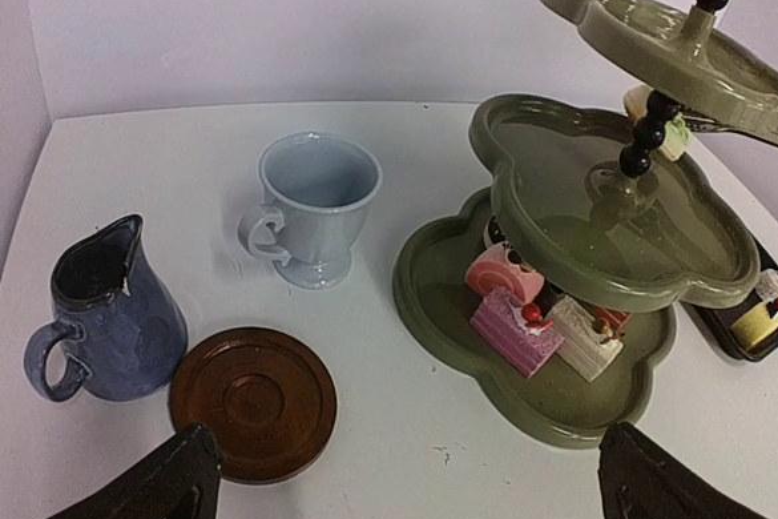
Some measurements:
The white slice located at (585, 336) moves left: farther from gripper? Reply YES or NO.
NO
The dark blue mug located at (107, 316) is staying where it is; to get the purple slice located at (512, 329) there, must it go farther from the camera or closer to it?
closer
Without moving the pink roll, would the gripper need to be moved left to get in line with it? Reply YES or NO.
NO
If the gripper's fingertips can travel only 30 centimetres, is the brown saucer located at (253, 399) out of reach? Reply YES or NO.
NO
Does shifting the gripper rightward move it away from the dark blue mug located at (107, 316)? Reply YES or NO.
YES
As the camera sees it, how much left or right, up or down, and forward or back does the purple slice located at (512, 329) need to travel to get to the pale mug located at (313, 209)? A rough figure will do.
left: 14 centimetres, then up: 9 centimetres, then back: 4 centimetres
